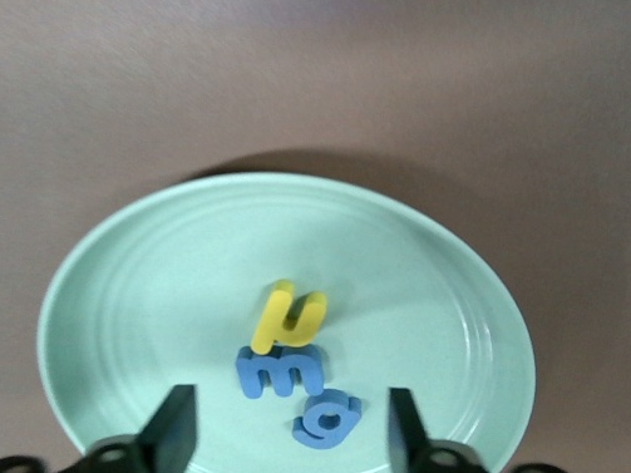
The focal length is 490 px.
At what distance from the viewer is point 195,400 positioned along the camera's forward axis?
16.9 centimetres

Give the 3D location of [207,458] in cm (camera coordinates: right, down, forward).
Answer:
(-5.5, 11.3, 24.7)

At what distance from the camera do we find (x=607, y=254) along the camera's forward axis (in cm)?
18.8

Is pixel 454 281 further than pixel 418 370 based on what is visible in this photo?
No

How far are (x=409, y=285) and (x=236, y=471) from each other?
0.141 m

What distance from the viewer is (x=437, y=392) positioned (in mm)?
215

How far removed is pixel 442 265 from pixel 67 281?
0.460 feet

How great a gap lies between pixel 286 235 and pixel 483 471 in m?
0.106

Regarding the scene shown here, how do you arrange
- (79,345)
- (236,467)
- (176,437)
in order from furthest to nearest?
(236,467) > (79,345) > (176,437)

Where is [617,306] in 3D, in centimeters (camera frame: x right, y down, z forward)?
(12.6, 2.9, 19.9)

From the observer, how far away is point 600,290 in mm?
196

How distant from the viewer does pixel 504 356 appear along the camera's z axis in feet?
0.618

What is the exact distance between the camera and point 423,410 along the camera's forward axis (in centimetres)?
22.0

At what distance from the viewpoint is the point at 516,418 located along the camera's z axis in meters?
0.195

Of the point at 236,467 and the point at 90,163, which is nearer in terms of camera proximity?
the point at 90,163

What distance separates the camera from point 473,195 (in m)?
0.181

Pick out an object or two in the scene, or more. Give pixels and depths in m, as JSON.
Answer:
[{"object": "green plate", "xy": [131, 297], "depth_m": 0.205}, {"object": "yellow lowercase letter", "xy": [287, 316], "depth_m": 0.205}]

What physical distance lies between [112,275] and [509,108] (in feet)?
0.535
